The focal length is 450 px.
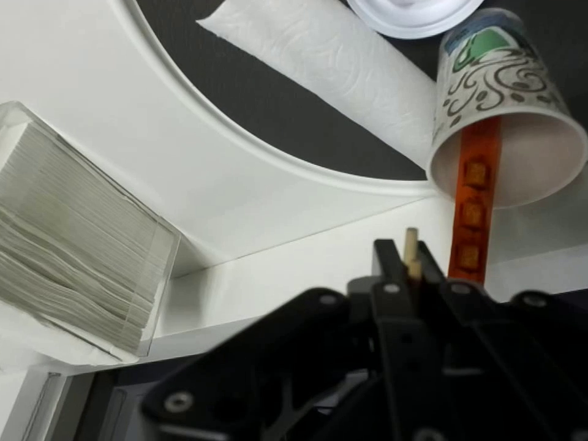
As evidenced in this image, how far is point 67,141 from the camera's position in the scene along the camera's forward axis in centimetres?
50.3

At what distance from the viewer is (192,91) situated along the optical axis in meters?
0.38

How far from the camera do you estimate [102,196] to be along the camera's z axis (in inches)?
21.37

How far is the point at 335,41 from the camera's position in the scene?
0.28 meters

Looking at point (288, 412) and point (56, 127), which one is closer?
point (288, 412)

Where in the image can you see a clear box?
[162, 282]

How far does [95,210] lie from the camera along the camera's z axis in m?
0.53

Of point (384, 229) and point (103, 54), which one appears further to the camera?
point (384, 229)

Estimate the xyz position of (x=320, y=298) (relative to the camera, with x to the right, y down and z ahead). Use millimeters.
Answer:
(7, 21, 118)

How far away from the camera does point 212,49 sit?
0.35 m

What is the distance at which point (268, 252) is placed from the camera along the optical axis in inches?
25.91

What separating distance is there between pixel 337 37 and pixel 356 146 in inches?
5.70

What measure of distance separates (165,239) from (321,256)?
8.56 inches

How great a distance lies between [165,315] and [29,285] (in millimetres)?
313

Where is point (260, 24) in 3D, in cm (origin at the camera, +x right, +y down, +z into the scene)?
(-2.0, -11.8, 27.2)

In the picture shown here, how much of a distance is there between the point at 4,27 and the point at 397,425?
0.45 m

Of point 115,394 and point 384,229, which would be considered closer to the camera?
point 384,229

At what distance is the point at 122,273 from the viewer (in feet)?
1.81
